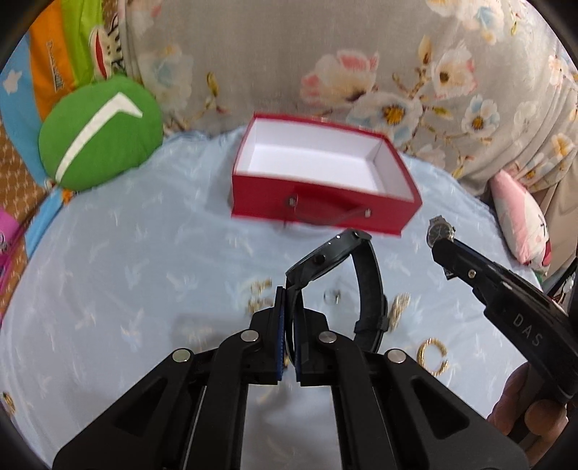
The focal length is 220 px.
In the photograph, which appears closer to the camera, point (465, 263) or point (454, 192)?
point (465, 263)

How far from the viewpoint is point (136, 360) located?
0.605 ft

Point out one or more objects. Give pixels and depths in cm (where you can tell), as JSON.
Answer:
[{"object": "dark band", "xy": [336, 260]}, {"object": "gold open bangle", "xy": [432, 356]}, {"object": "light blue palm-printed bedsheet", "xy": [126, 271], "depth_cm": 26.1}]

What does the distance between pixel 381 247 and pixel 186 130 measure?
22.90 inches

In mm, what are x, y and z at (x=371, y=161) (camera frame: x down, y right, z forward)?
(-194, 219, 545)

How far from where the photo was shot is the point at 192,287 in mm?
269

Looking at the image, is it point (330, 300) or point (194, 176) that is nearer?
point (330, 300)

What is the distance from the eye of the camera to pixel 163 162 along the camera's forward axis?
0.45m

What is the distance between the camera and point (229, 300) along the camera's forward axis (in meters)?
0.27

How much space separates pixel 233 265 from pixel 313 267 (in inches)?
8.84

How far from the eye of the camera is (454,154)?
0.56m

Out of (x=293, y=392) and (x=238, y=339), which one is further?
(x=293, y=392)

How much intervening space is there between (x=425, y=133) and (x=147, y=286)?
76.4 cm

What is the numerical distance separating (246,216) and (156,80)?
0.46 m

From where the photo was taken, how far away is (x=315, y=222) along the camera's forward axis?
13.27 inches

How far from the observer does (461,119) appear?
1.463 ft

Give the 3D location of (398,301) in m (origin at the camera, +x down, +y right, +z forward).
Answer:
(0.101, 0.166, 0.297)

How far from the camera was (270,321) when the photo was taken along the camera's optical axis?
0.09 meters
